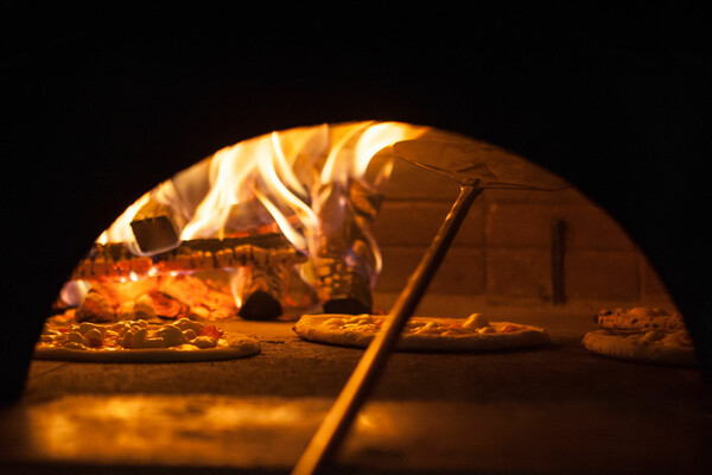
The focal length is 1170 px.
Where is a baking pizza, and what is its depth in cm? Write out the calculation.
Pixel: (421, 333)
Edge pixels: (293, 328), (547, 337)
Size in the image = √((547 - 293)² + (337 - 328)²) = 254 px
Actual size ≈ 31.1 cm
Distance = focal length · actual size / size in the image = 1170 · 31.1 / 254 = 143.3 cm
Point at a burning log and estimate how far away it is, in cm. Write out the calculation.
Pixel: (189, 258)
Edge pixels: (77, 265), (305, 255)
Size in the image = √((305 - 77)² + (265 - 255)²) = 228 px
Actual size ≈ 34.7 cm
Distance = focal length · actual size / size in the image = 1170 · 34.7 / 228 = 178.1 cm
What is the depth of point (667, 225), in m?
1.165
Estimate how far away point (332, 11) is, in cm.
115.9
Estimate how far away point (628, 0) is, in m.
1.115
